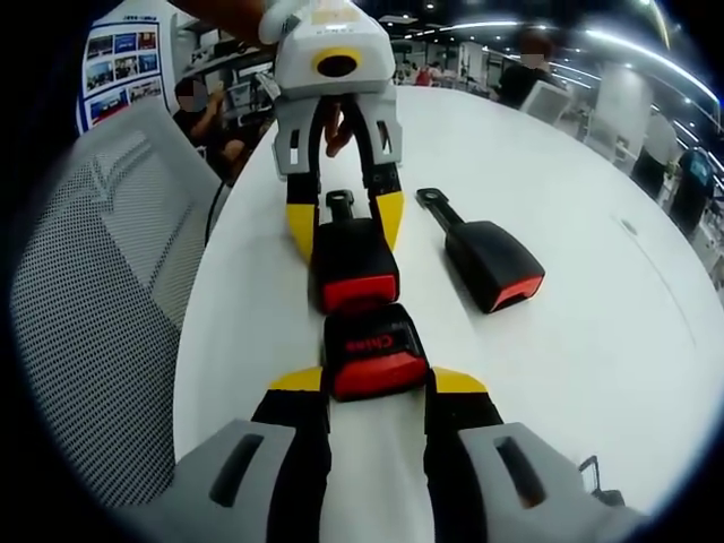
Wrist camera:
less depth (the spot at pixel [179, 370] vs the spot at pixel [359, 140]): The spot at pixel [179, 370]
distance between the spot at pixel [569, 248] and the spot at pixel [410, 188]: 192 mm
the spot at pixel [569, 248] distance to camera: 186 mm
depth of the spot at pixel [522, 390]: 107 mm
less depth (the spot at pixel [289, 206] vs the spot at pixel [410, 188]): The spot at pixel [289, 206]
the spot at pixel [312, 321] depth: 147 mm
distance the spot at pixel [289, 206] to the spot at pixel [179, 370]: 145 mm
